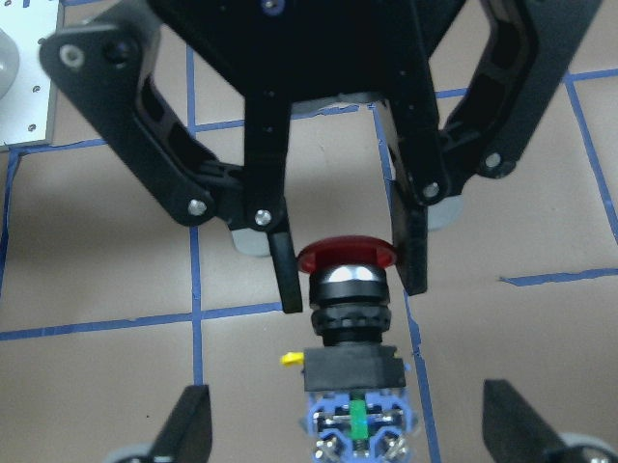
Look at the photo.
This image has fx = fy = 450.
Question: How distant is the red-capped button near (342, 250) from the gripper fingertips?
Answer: Around 2.0 inches to the red-capped button near (342, 250).

